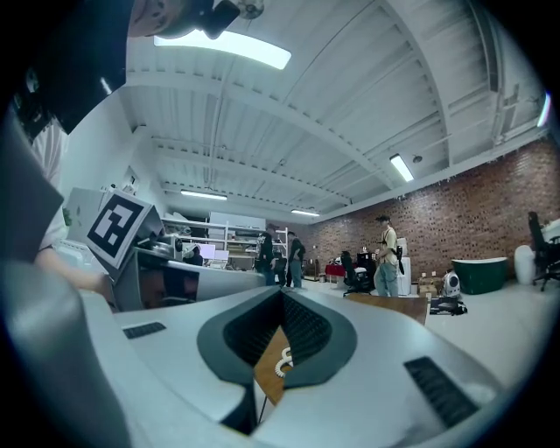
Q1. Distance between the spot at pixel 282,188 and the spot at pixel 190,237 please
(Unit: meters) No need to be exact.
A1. Close to 2.6 meters.

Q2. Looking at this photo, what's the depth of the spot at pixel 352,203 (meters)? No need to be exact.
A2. Its depth is about 4.0 meters.

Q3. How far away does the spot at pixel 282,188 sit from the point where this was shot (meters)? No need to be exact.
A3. 3.4 meters, roughly.

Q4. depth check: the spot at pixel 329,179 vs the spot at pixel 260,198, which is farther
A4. I think the spot at pixel 260,198.

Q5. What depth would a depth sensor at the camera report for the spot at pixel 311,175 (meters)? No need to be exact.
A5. Approximately 2.8 meters.

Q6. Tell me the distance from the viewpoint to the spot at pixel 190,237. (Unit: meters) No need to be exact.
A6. The depth is 2.8 meters.

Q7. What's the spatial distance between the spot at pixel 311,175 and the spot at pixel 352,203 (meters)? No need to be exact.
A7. It comes to 2.1 meters.

